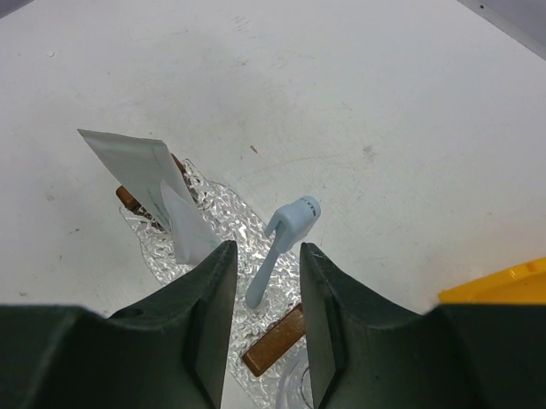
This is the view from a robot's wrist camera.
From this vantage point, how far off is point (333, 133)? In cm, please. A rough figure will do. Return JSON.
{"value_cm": 40}

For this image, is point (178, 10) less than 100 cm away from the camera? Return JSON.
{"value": true}

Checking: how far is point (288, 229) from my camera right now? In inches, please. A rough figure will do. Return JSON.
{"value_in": 7}

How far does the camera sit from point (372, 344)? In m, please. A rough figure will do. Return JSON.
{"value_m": 0.05}

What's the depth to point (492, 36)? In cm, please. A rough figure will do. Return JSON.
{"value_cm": 44}

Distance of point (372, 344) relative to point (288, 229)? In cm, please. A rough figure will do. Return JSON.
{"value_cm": 12}

